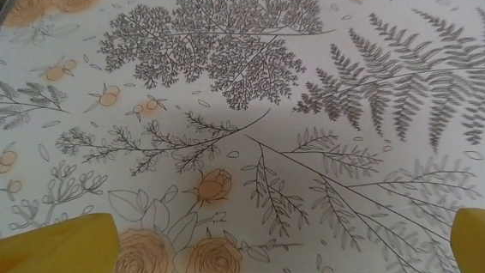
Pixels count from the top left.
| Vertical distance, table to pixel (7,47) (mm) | 0 |
